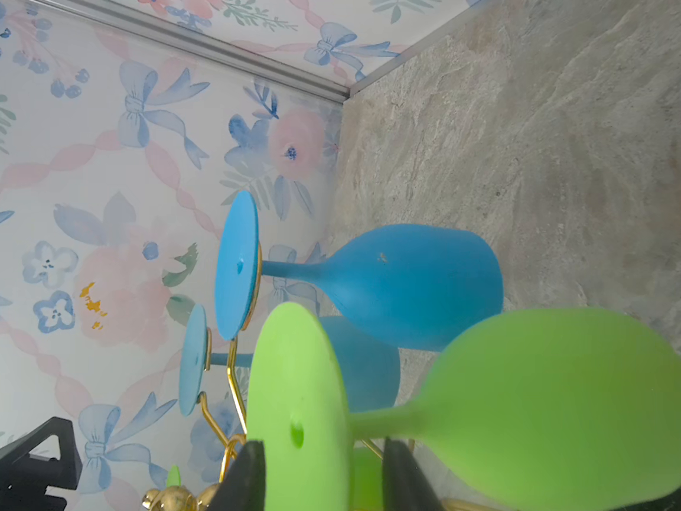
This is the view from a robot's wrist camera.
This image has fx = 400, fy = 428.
For this photo, is point x=160, y=464 or point x=287, y=450 closer to the camera? Use a full sentence.
=> Looking at point x=160, y=464 and point x=287, y=450, the camera sits closer to point x=287, y=450.
For the log: distance between point x=91, y=31 and point x=176, y=285? Use cm. Use a full sentence.
=> Measured point to point, point x=91, y=31 and point x=176, y=285 are 42.4 cm apart.
distance from camera to point x=280, y=393? Use cm. Use a full sentence.
=> The range from the camera to point x=280, y=393 is 12.7 cm.
please estimate depth for point x=680, y=213
Use cm. Use a full sentence.
=> The estimated depth of point x=680, y=213 from the camera is 30.0 cm.
distance from point x=287, y=450 to point x=160, y=464? Use cm. Use a full sentence.
=> As the crow flies, point x=287, y=450 to point x=160, y=464 is 72.7 cm.
Along the viewing direction, how far away is point x=176, y=285? Use cm. Use a full sentence.
=> The camera is separated from point x=176, y=285 by 71.0 cm.
Along the viewing direction, how far away is point x=91, y=31? Use cm. Use a full sentence.
=> From the look of it, point x=91, y=31 is 63.4 cm from the camera.
Camera-to-point x=544, y=126 range? Use cm. Use a full sentence.
=> Point x=544, y=126 is at a depth of 40.7 cm.
